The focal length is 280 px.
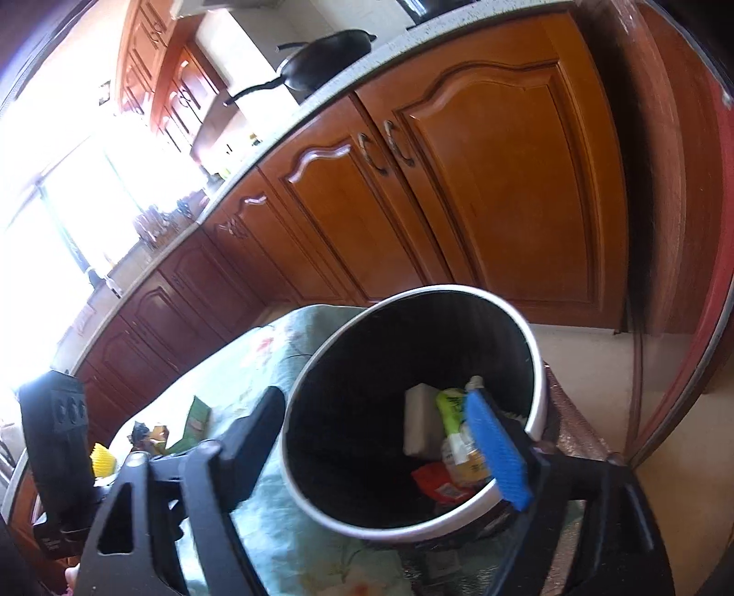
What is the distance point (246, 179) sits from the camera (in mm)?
845

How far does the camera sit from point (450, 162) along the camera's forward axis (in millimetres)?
483

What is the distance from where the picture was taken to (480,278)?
2.214ft

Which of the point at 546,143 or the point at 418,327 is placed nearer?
the point at 418,327

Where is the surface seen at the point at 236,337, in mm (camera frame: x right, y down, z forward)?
(-847, 138, 1612)

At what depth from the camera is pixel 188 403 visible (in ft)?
1.066

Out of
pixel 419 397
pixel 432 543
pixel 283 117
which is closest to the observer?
pixel 432 543

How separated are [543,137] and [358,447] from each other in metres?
0.526

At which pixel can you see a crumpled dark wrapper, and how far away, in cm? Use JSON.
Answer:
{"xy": [149, 436], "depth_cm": 29.9}

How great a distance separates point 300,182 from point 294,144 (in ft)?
0.420

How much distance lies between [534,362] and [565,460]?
0.281ft

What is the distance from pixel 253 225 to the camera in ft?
3.493

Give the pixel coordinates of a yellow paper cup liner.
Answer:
[103, 461]

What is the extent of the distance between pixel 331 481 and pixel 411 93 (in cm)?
58.4

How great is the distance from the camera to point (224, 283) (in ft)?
5.034

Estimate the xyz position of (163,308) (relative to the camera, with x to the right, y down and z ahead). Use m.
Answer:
(-1.191, -0.038, 1.280)

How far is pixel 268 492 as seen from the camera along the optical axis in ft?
0.614

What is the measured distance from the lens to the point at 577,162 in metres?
0.333

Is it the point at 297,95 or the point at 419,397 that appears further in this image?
the point at 297,95
